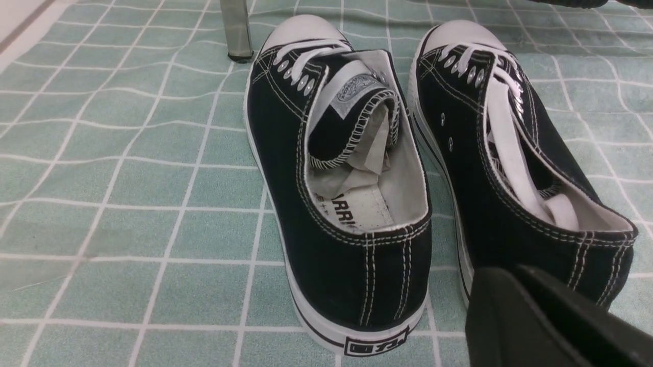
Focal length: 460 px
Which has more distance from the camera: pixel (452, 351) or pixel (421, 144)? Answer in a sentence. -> Measured from the camera, the farther of pixel (421, 144) and pixel (452, 351) is pixel (421, 144).
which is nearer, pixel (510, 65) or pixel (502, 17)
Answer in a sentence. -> Comparing pixel (510, 65) with pixel (502, 17), the nearer to the camera is pixel (510, 65).
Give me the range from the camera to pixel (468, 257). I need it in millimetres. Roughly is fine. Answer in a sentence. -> Pixel (468, 257) lies at roughly 239 mm from the camera.
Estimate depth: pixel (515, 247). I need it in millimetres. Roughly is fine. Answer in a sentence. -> Pixel (515, 247) has a depth from the camera of 195 mm.
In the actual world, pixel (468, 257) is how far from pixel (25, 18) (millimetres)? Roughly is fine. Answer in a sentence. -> The straight-line distance between pixel (468, 257) and pixel (25, 18) is 473 mm.
